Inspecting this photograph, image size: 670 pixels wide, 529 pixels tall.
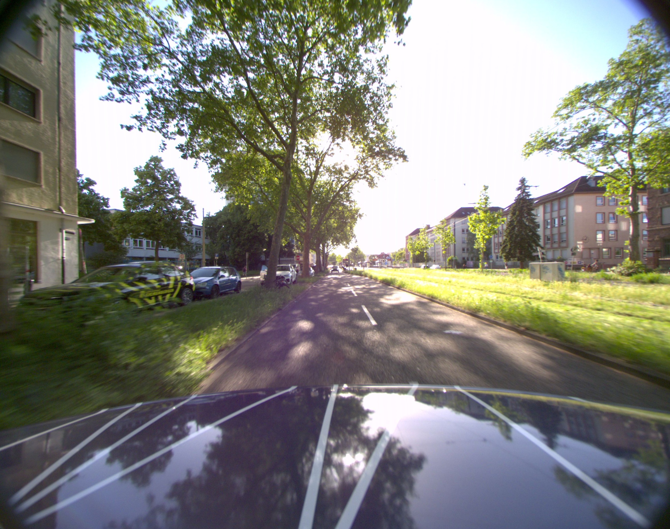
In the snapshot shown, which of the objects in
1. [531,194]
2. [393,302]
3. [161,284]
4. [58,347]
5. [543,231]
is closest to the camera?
[58,347]

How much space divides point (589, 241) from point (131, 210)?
71577mm

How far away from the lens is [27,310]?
2.51 m

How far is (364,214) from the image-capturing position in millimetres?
37940

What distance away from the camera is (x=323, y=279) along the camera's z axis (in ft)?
90.4

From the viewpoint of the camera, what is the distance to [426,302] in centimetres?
993

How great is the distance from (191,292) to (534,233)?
5684 centimetres

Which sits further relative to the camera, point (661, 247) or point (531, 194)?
point (531, 194)

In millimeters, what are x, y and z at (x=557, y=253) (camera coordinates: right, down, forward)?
(44451, -2745, 47263)

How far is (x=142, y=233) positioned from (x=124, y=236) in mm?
3270

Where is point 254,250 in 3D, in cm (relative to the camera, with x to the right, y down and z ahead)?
(-1416, -284, 4094)

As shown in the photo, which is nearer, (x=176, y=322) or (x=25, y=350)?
(x=25, y=350)

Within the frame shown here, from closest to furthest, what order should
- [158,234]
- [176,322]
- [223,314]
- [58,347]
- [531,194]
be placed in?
[58,347], [176,322], [223,314], [158,234], [531,194]

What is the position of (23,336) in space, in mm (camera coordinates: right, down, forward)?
(-3010, 667, 2264)

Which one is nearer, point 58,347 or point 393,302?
point 58,347

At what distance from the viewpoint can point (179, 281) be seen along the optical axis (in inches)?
316

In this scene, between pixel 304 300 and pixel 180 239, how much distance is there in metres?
24.5

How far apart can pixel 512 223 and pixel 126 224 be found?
6110 cm

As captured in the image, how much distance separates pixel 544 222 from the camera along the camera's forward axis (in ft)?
163

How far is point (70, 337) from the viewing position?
2.53 m

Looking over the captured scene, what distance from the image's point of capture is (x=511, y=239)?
152 ft

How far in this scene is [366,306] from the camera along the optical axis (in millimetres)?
9363

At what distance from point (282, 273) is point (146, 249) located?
44007 millimetres
